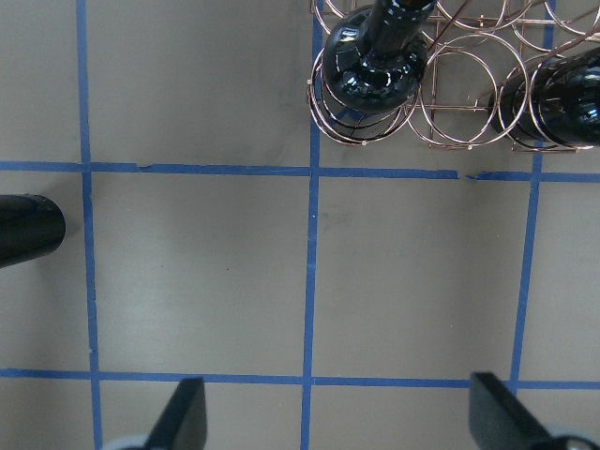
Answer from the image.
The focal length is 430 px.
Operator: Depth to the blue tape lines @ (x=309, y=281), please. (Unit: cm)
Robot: Roughly 48.0cm.
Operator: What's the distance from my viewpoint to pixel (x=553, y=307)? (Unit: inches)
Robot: Roughly 19.0in.
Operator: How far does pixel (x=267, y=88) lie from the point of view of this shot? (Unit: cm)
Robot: Roughly 44.9cm.
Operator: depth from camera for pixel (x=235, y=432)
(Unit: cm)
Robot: Roughly 50.8cm.
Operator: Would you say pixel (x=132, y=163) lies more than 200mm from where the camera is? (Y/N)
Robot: Y.
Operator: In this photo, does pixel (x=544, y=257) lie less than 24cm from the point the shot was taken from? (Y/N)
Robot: N.
